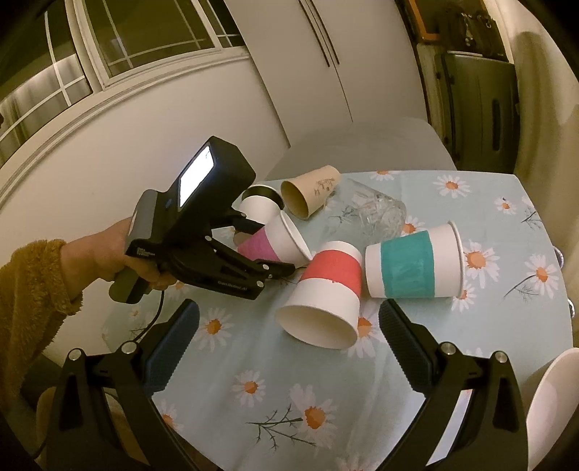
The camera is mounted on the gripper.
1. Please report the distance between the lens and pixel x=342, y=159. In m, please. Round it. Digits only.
0.54
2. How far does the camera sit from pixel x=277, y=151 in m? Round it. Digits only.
1.50
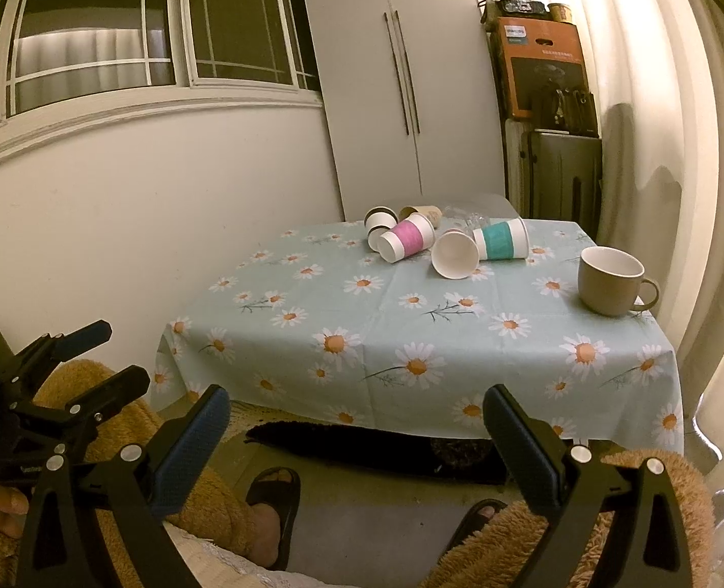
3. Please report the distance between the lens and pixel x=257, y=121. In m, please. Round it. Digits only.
1.14
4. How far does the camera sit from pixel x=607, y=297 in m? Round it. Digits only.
0.31
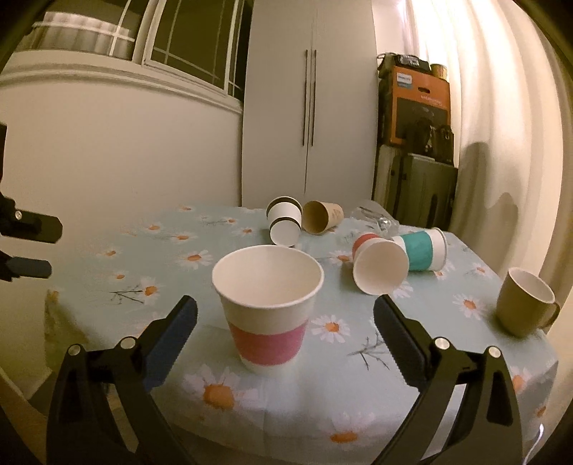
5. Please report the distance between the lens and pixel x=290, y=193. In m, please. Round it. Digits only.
1.64
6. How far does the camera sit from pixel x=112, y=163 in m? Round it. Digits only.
0.56
